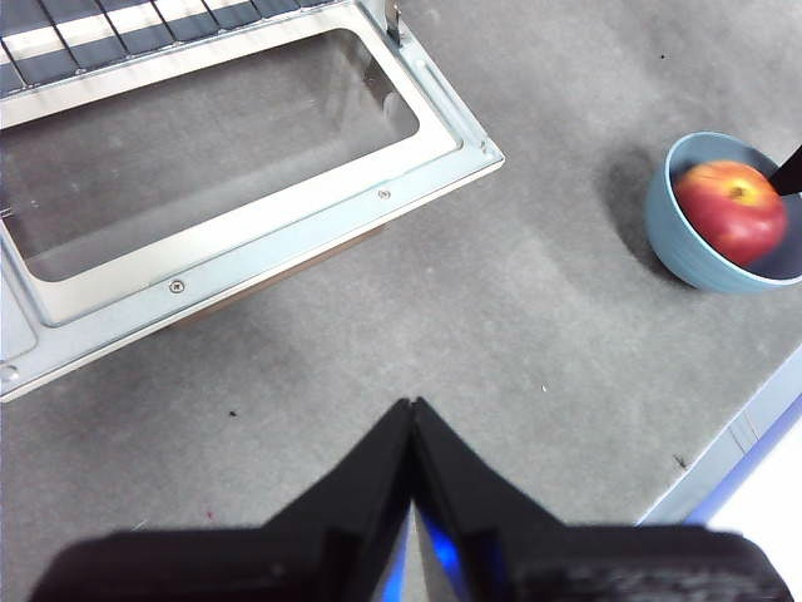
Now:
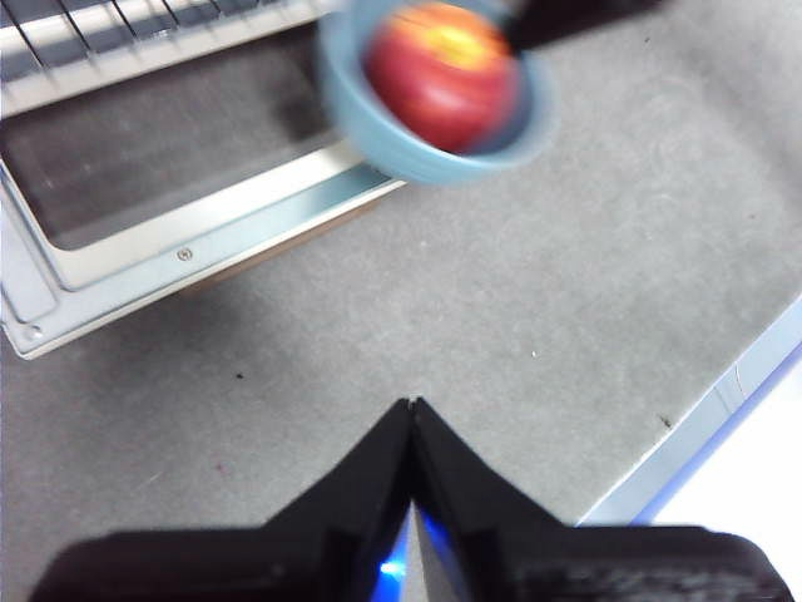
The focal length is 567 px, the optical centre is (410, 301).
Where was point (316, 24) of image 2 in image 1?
[321, 36]
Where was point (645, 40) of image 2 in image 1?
[661, 57]
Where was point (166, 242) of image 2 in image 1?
[157, 273]
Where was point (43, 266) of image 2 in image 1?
[22, 297]
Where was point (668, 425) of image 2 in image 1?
[683, 466]
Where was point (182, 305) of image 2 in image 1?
[173, 336]
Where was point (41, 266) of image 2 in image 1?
[20, 297]
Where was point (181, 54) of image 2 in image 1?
[177, 68]
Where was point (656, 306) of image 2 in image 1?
[671, 338]
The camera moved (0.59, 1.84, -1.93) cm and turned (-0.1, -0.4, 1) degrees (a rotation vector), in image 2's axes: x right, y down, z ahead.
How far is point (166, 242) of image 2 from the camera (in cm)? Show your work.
Same point in image 1: (157, 273)
Lens distortion: small
Without the rotation = (157, 273) rotated by (0.1, 0.4, -1) degrees = (161, 276)
Parallax in y = 276 - 242 = 34 px
Pixels from centre = 276 - 301 = -25 px
Depth = (focal length * move down - pixels from centre * move ahead) / parallax = (567 * 1.84 - (-25) * (-1.93)) / 34 = (1043.28 - 48.25) / 34 = 995.03 / 34 = 29.3 cm
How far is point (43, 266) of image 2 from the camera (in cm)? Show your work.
Same point in image 1: (22, 297)
Lens distortion: small
Without the rotation = (22, 297) rotated by (0.1, 0.4, -1) degrees = (28, 303)
Parallax in y = 303 - 266 = 37 px
Pixels from centre = 303 - 301 = 2 px
Depth = (focal length * move down - pixels from centre * move ahead) / parallax = (567 * 1.84 - 2 * (-1.93)) / 37 = (1043.28 - (-3.86)) / 37 = 1047.14 / 37 = 28.3 cm
